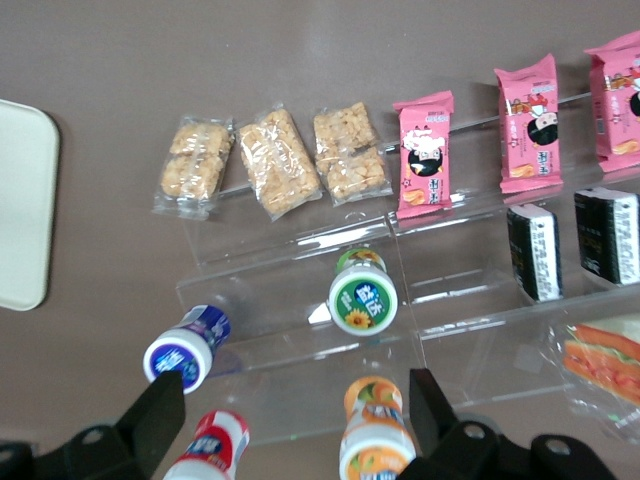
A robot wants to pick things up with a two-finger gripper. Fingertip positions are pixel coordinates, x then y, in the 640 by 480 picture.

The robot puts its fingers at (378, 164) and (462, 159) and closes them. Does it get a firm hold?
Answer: Yes

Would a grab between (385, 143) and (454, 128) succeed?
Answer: Yes

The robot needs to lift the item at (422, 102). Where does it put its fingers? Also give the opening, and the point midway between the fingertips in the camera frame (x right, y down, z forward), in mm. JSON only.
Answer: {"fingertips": [[387, 163], [452, 159]], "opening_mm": 68, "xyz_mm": [102, -84, 410]}

